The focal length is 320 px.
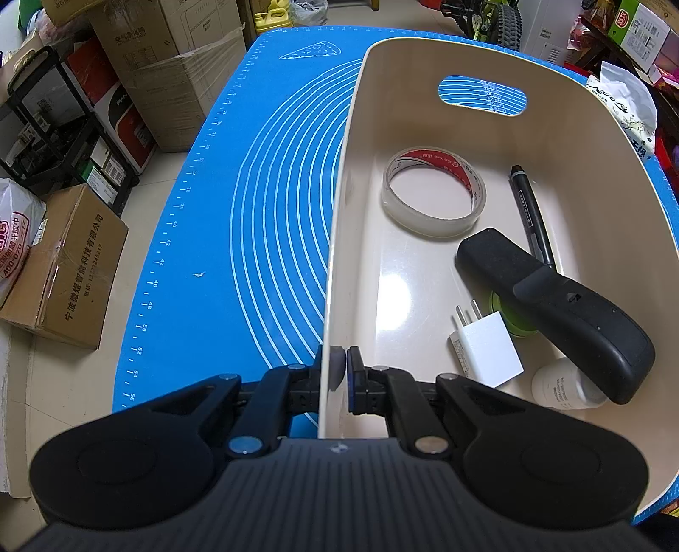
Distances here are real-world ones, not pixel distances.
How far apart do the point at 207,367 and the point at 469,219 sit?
22.9 centimetres

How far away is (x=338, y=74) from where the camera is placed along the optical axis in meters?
0.35

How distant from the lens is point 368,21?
128.8 cm

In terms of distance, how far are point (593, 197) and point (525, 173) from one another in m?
0.08

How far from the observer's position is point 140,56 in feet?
1.82

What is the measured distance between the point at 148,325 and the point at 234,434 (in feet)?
0.69

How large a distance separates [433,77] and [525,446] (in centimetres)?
25.2

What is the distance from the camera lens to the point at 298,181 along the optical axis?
0.27m

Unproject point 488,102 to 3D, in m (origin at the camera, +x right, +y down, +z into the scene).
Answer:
(0.185, -0.220, 0.322)

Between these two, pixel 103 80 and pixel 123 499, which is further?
pixel 103 80

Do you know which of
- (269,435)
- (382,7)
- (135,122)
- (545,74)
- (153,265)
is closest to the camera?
(269,435)

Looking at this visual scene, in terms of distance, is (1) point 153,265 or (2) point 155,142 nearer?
(1) point 153,265

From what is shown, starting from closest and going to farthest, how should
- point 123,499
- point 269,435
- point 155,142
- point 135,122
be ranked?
point 123,499
point 269,435
point 135,122
point 155,142

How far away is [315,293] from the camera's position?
23.2 centimetres

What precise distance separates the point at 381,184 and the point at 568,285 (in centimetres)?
16.8

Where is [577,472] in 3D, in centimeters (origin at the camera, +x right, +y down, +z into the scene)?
(4.7, 3.9, 4.1)

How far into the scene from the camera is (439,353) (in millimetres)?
209

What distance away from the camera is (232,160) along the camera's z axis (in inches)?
11.31

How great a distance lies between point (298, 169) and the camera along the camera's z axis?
0.28 metres

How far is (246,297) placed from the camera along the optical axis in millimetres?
232

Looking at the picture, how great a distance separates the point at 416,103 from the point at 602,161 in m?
0.17

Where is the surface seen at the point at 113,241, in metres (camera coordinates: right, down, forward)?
(-0.667, -0.106, 0.747)

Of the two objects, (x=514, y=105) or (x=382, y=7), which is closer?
(x=514, y=105)
